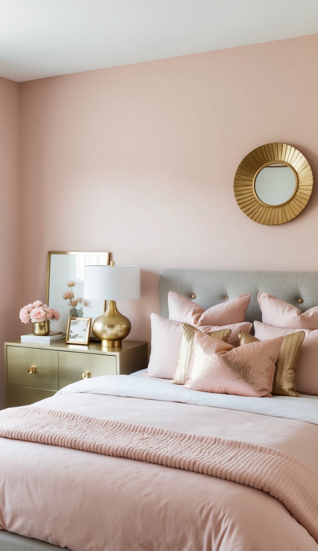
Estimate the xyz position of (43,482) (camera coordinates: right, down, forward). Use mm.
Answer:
(-400, 720, 1873)

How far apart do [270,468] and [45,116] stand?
3237mm

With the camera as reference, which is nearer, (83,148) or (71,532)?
(71,532)

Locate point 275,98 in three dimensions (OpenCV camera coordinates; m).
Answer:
(0.72, -1.09, 3.31)

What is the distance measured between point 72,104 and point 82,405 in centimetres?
240

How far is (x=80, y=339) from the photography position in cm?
377

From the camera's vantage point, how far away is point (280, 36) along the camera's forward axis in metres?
3.22

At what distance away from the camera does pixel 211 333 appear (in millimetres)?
2965

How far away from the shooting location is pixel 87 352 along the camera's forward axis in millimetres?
3492

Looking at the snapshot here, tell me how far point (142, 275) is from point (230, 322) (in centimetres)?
87

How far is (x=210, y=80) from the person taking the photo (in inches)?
138

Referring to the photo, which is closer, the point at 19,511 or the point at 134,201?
the point at 19,511

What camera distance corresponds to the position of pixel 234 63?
134 inches

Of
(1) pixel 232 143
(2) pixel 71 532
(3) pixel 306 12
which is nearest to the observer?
(2) pixel 71 532

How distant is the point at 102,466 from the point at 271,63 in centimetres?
259

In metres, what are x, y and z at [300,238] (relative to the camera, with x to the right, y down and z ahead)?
(0.86, -0.22, 3.29)

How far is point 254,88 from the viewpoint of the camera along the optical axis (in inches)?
133

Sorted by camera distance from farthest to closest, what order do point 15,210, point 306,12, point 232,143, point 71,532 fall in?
point 15,210, point 232,143, point 306,12, point 71,532

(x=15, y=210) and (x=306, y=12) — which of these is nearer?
(x=306, y=12)

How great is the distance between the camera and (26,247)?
4.26m

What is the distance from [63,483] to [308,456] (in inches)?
35.0

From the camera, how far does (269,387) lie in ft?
8.51

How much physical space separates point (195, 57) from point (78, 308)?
1930 mm
